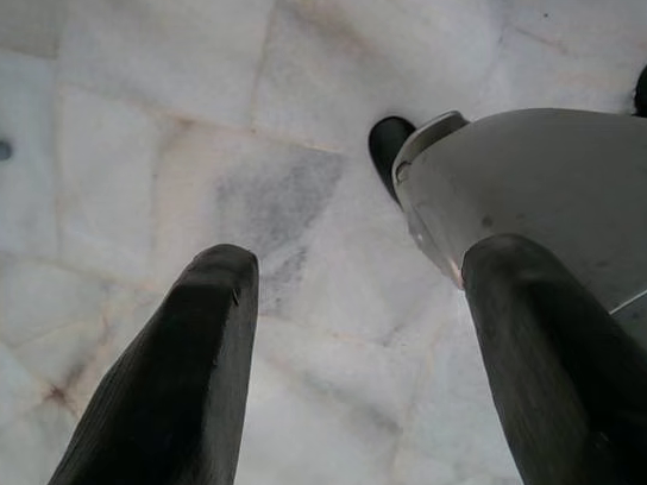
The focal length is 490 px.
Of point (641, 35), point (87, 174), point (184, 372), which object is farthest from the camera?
point (87, 174)

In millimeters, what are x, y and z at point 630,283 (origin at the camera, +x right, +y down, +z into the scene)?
(66, 9, 102)

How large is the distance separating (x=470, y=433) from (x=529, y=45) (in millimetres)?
530

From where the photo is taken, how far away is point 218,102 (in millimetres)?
634

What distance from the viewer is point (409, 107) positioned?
1.974ft

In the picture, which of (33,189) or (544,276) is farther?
(33,189)

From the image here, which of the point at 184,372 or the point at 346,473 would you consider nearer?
the point at 184,372

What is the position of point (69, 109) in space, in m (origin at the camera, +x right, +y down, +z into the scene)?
(-0.350, -0.183, 0.666)

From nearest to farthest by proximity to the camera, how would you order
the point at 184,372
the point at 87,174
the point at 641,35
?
the point at 184,372 → the point at 641,35 → the point at 87,174

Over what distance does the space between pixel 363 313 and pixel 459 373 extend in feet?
0.527

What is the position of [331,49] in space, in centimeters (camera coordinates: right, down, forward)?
(1.0, -24.1, 59.7)

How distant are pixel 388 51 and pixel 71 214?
1.646 ft

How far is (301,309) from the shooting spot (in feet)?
2.270

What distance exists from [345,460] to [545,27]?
655 millimetres

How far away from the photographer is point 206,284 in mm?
78

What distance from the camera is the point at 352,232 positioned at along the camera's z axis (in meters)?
0.653

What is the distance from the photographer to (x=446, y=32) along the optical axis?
0.575 meters

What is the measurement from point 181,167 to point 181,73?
0.405 ft

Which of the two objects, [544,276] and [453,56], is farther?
[453,56]

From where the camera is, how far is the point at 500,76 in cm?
58.0

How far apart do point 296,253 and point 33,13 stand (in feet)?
1.558

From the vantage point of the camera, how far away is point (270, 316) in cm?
70.1

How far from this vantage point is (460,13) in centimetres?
56.8
